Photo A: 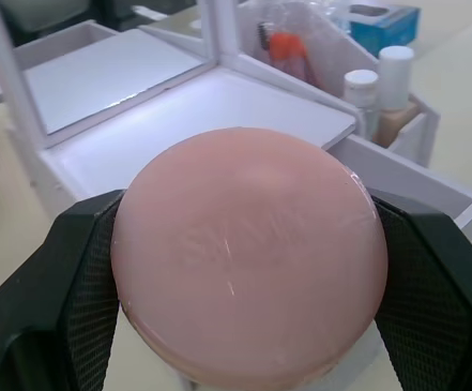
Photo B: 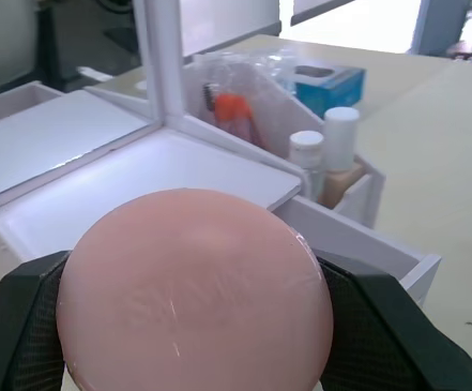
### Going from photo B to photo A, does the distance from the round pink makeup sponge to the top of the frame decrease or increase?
decrease

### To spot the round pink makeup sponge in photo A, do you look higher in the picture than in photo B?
yes

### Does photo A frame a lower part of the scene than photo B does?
yes

